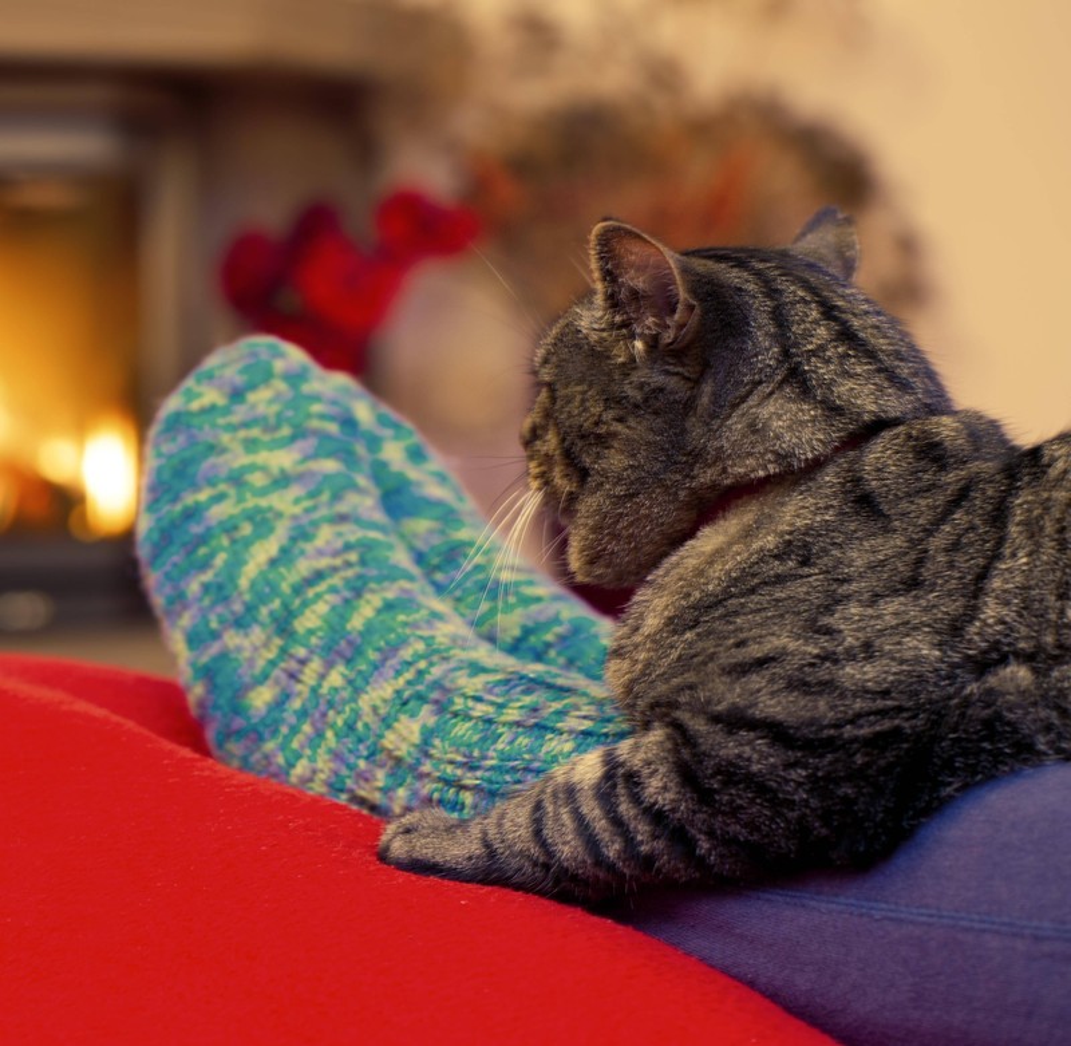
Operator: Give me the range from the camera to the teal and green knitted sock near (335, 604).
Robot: 30.3 inches.
